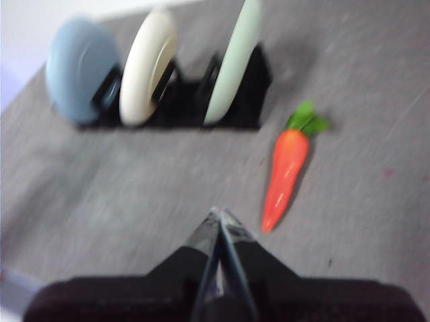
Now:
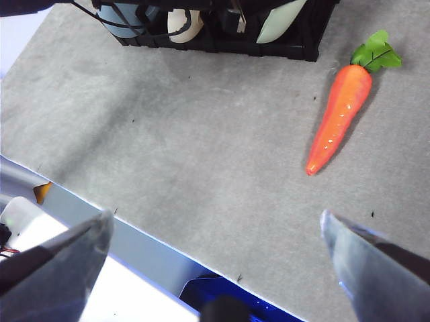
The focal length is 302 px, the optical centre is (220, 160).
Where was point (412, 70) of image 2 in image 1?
[341, 131]
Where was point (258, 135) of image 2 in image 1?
[214, 200]
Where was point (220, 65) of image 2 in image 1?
[175, 140]
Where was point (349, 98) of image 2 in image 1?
[290, 158]
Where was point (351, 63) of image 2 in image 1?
[288, 129]
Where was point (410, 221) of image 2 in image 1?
[365, 265]
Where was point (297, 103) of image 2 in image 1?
[248, 167]
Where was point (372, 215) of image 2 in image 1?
[330, 262]
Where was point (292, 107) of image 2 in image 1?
[243, 171]
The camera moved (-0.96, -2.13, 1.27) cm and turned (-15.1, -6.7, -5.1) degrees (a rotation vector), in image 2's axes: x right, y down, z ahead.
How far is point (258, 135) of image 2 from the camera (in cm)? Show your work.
Same point in image 1: (214, 200)
Lens distortion: small
Without the rotation = (214, 200) rotated by (15.1, 6.7, 5.1) degrees = (250, 121)
Shift in y = 121 - 135 = -14 px
Pixels from centre = 121 - 160 = -39 px
Depth = (focal length × move down - pixels from centre × move ahead) / shift = (302 × (-2.13) - (-39) × 1.27) / (-14) = (-643.26 - (-49.53)) / (-14) = -593.73 / (-14) = 42.4 cm
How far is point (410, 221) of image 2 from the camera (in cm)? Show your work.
Same point in image 1: (365, 265)
Lens distortion: small
Without the rotation = (365, 265) rotated by (15.1, 6.7, 5.1) degrees = (394, 199)
Shift in y = 199 - 221 = -22 px
Pixels from centre = 199 - 160 = 39 px
Depth = (focal length × move down - pixels from centre × move ahead) / shift = (302 × (-2.13) - 39 × 1.27) / (-22) = (-643.26 - 49.53) / (-22) = -692.79 / (-22) = 31.5 cm
